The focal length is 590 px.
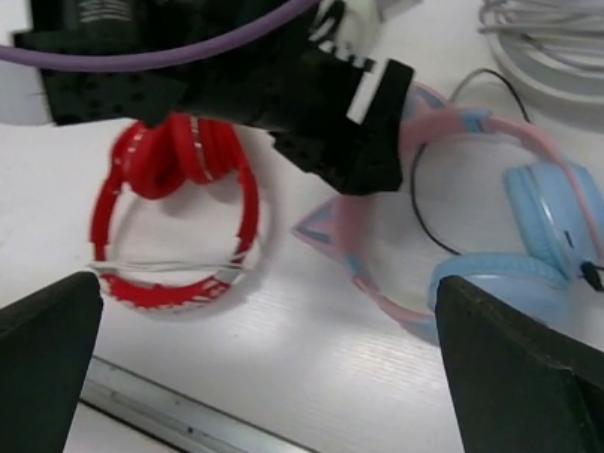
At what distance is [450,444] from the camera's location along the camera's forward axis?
1.357ft

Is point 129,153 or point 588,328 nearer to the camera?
point 588,328

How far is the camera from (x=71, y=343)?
0.130m

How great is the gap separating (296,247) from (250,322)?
0.076m

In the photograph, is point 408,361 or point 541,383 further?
point 408,361

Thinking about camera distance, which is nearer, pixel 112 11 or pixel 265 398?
pixel 112 11

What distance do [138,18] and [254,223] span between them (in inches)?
9.52

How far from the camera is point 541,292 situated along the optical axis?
1.191ft

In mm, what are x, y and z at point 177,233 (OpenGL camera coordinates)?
(-123, -7, -576)

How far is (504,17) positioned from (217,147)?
266 mm

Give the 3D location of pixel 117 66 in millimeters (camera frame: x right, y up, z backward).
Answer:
(-91, 79, -284)

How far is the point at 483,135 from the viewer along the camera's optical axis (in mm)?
491

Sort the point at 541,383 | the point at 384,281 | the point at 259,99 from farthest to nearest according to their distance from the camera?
the point at 384,281
the point at 259,99
the point at 541,383

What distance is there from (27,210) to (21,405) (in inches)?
24.84

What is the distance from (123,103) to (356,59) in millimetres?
156

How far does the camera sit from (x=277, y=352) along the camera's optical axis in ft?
1.606

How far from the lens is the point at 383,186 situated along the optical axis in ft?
1.516

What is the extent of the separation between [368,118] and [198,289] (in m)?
0.213

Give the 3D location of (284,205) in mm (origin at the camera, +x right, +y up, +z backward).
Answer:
(-16, 19, -541)

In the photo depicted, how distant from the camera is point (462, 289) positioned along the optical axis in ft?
0.430

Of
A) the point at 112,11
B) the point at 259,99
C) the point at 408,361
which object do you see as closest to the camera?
the point at 112,11

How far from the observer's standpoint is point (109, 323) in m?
0.566

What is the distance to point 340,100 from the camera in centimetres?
39.9
